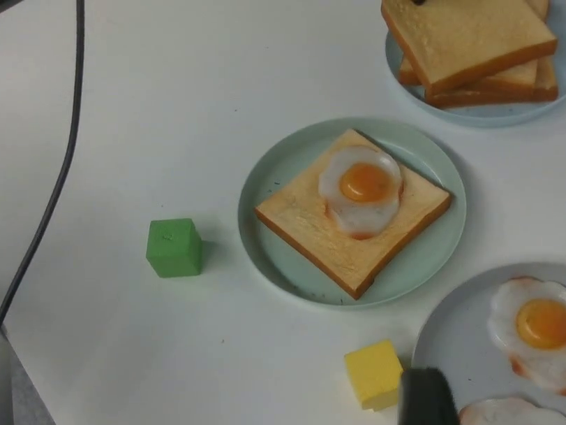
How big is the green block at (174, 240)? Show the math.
True size ≈ 4.7 cm
Edges: (174, 219), (174, 277)
Size in pixels = 277 - 219 = 58 px
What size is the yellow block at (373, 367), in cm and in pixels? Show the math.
True size ≈ 4.5 cm
Edges: (365, 346), (388, 406)
Size in pixels = √((388 - 365)² + (406 - 346)²) = 64 px
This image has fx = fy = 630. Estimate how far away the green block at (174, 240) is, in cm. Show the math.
Depth = focal length · true size / size in pixels = 630 · 4.7 / 58 = 51.1 cm
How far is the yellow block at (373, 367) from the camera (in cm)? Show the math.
Depth = focal length · true size / size in pixels = 630 · 4.5 / 64 = 44.3 cm
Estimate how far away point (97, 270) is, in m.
0.541
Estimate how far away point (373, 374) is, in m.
0.430
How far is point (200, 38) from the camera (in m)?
0.675
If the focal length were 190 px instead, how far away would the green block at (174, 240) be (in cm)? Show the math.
Depth = focal length · true size / size in pixels = 190 · 4.7 / 58 = 15.4 cm
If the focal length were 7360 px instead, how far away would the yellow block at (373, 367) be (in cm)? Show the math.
Depth = focal length · true size / size in pixels = 7360 · 4.5 / 64 = 517.5 cm
